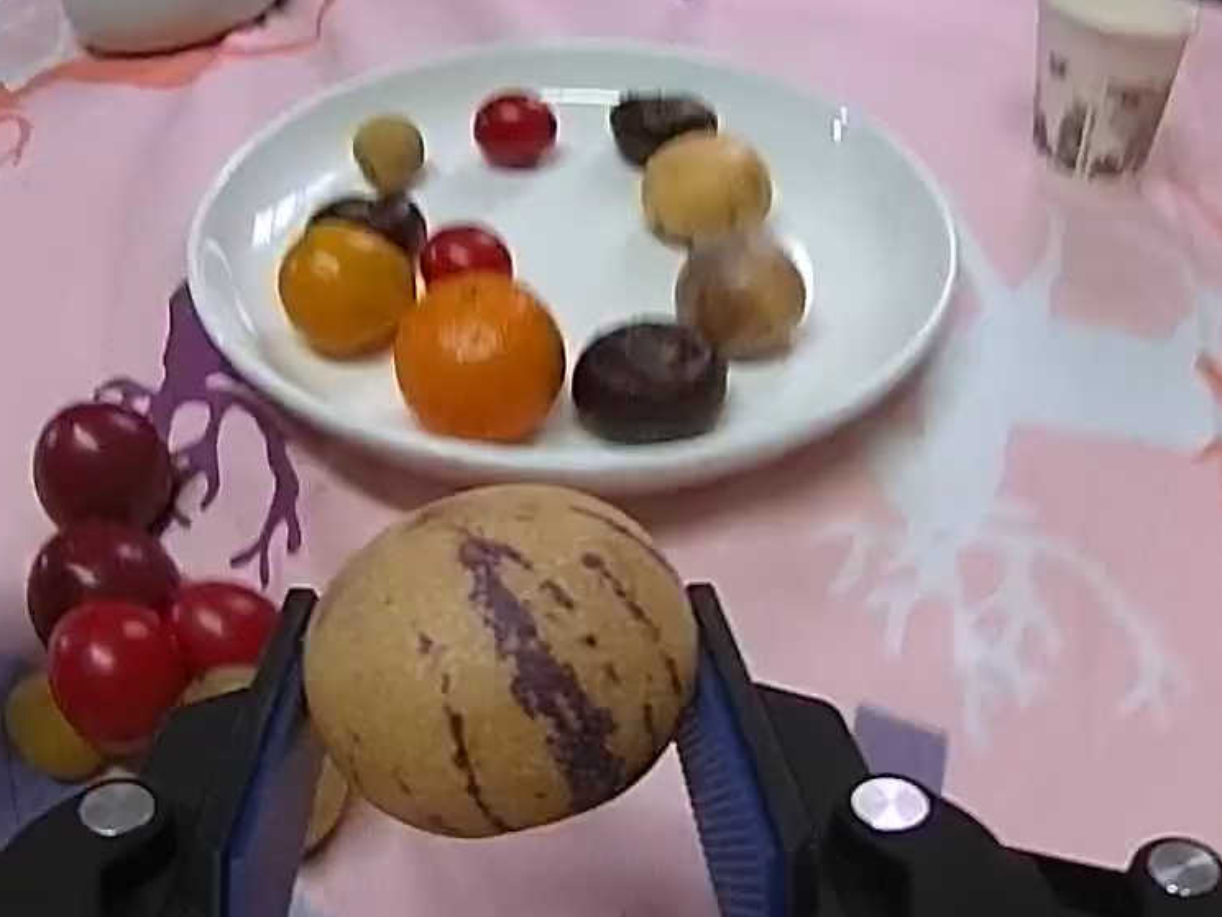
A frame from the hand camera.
With two side-by-side cameras at this spot, which would have the smaller pixel offset between views: the tomato at <114, 663> or the tan round fruit at <498, 663>?
Answer: the tomato
Would turning the camera to the right make the plate at <863, 217> drift toward the edge of the frame?
Answer: no
If a person looks straight into the lens, is the tomato at <114, 663> on their right side relative to the tan round fruit at <498, 663>?
Answer: yes
If a torch held at the camera lights two identical objects, which ends up lit more strongly, the tan round fruit at <498, 663> or the tomato at <114, 663>?
Answer: the tan round fruit
In image terms, which way, right or left, should the gripper shift to go from the tan round fruit at <498, 663> over to the tomato at <114, 663>?
Answer: left
Would shoving the plate at <863, 217> rightward bring it closer to the middle of the picture?
Answer: no
